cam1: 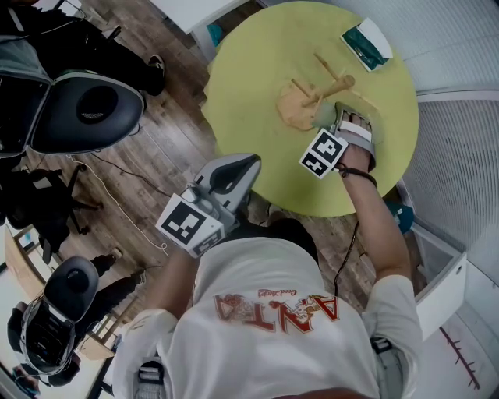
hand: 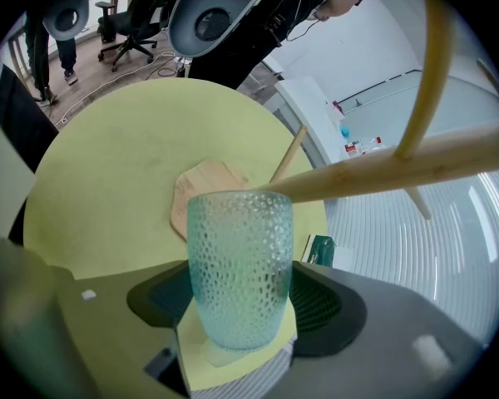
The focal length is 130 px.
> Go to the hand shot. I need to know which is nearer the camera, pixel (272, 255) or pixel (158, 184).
pixel (272, 255)
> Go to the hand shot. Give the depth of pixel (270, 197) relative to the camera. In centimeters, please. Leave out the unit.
6.8
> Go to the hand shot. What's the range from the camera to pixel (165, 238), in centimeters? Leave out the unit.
15.7
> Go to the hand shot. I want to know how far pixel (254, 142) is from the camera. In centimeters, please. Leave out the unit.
28.8
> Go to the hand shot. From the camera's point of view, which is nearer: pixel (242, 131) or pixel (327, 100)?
pixel (242, 131)
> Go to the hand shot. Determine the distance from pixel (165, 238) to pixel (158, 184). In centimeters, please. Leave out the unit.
8.1
